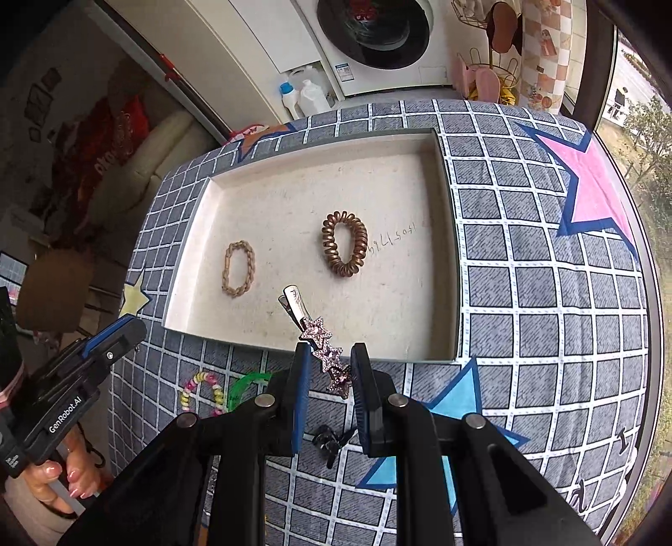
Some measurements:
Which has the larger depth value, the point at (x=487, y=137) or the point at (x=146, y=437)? The point at (x=146, y=437)
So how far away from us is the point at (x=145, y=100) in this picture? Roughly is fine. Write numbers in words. Eight hundred ninety millimetres
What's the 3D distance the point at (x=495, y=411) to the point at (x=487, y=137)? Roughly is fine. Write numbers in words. Two hundred seventy-four millimetres
